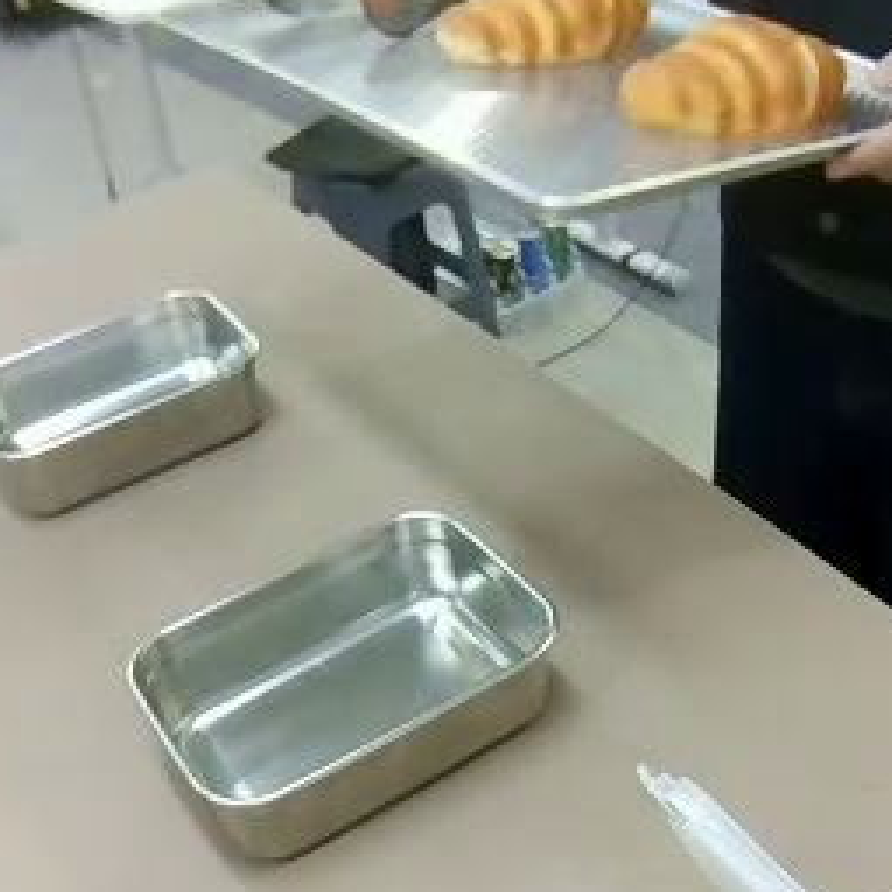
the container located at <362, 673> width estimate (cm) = 19.2
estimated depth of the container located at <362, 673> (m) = 0.647
